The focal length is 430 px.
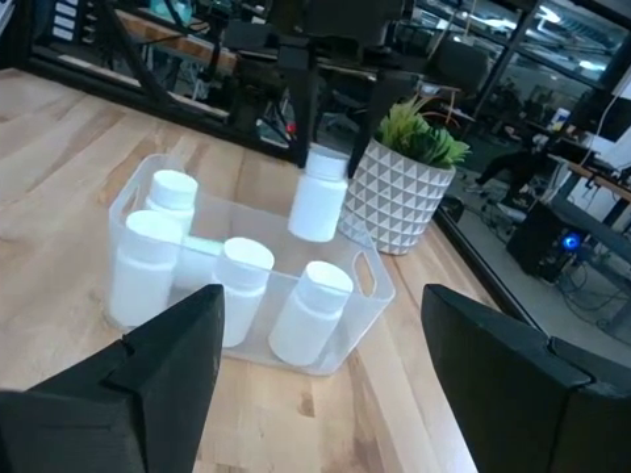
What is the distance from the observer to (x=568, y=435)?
6.6 cm

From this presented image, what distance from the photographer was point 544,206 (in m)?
3.326

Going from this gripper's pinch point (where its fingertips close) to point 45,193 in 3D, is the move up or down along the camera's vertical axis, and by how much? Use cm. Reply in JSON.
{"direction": "up", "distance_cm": 5.8}

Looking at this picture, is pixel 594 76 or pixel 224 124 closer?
pixel 224 124

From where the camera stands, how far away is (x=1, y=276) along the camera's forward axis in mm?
281

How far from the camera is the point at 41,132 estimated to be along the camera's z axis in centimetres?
48.3

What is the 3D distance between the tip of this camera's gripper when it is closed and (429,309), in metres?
0.026

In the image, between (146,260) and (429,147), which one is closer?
(146,260)

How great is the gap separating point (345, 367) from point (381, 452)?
0.073 m

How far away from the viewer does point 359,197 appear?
540mm

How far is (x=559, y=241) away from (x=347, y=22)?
3.375 meters

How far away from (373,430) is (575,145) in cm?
389.4

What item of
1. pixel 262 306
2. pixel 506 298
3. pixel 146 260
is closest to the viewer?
pixel 146 260

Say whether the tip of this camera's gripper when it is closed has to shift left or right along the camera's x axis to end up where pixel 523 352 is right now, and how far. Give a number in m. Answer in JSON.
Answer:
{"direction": "right", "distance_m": 0.031}

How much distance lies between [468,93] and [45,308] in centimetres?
32.4

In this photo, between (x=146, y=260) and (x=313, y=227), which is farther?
(x=313, y=227)

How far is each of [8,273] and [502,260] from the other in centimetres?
344.1

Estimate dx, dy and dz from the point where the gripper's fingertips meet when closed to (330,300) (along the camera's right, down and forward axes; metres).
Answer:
(0.005, 0.024, 0.175)

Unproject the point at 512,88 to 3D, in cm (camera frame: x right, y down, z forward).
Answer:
(195.8, -148.0, 436.5)

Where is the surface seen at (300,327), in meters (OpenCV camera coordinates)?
(-0.011, 0.062, 0.292)

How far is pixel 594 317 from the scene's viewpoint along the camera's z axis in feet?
9.689

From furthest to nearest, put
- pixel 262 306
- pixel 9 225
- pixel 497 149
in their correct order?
pixel 497 149, pixel 9 225, pixel 262 306

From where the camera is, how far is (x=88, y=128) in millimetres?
548

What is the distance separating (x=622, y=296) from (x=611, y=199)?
772mm

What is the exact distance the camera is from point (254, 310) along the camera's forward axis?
0.928ft

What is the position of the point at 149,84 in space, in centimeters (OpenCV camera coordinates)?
(-26.6, -24.3, 66.7)

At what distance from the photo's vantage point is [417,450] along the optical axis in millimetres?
297
